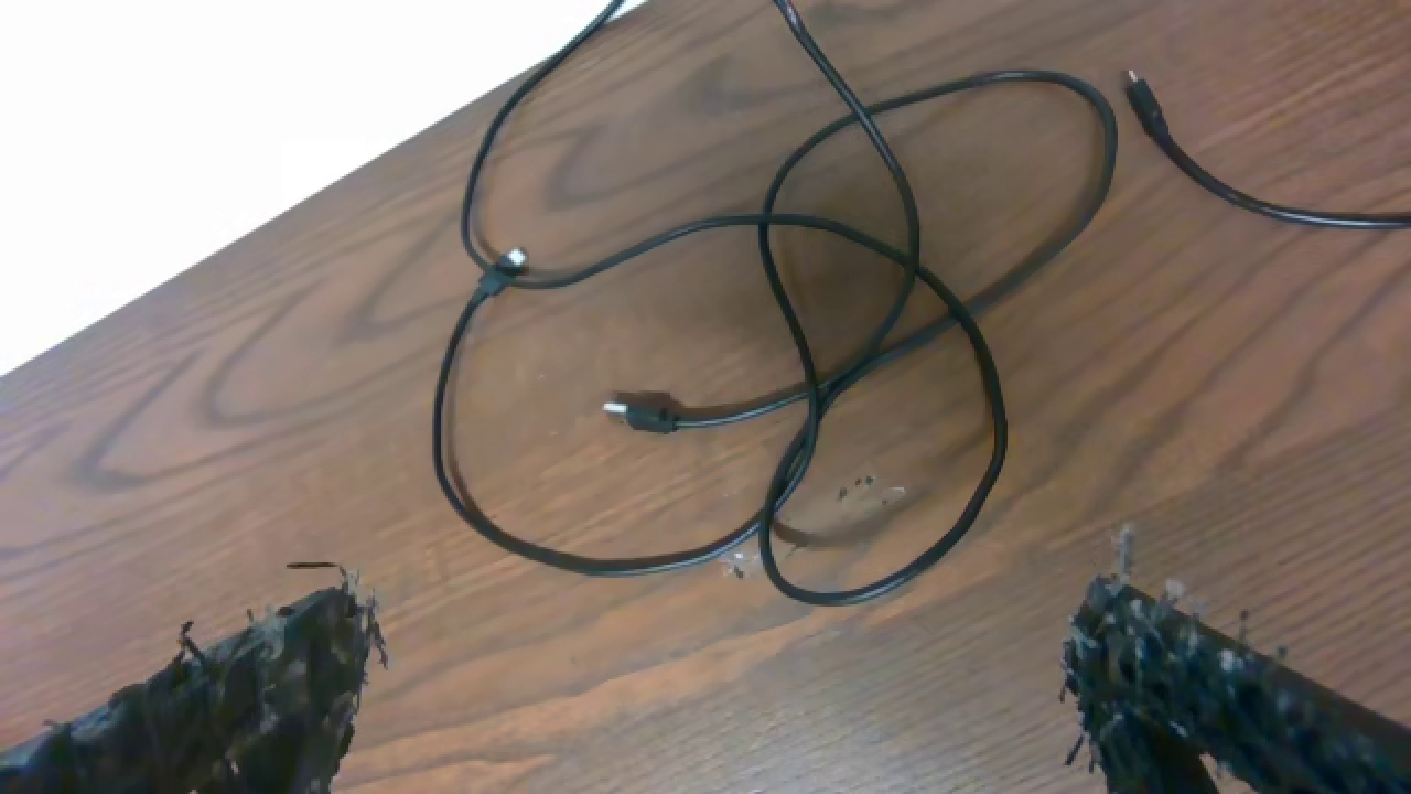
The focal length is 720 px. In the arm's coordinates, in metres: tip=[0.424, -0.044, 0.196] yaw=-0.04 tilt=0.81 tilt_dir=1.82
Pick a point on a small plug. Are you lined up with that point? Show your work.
Small plug: pixel (638, 415)
Spot straight below the gripper: (851, 652)
Error right in the image ≈ -0.087 m
Error up in the image ≈ 0.101 m
Image right, in the arm's axes = (cos(yaw), sin(yaw)) = (cos(-0.04), sin(-0.04)) = (0.999, -0.040)
Image up, in the arm's axes = (-sin(yaw), cos(yaw)) = (0.040, 0.999)
Move = error right × image right + error up × image up = -0.087 × (0.999, -0.040) + 0.101 × (0.040, 0.999) = (-0.083, 0.104) m
Target = tip + move = (0.424, -0.044) + (-0.083, 0.104) = (0.341, 0.060) m
Length of the move = √((-0.083)² + 0.104²) = 0.133 m
Lined up (within 0.02 m)? 0.133 ≥ 0.02, so no
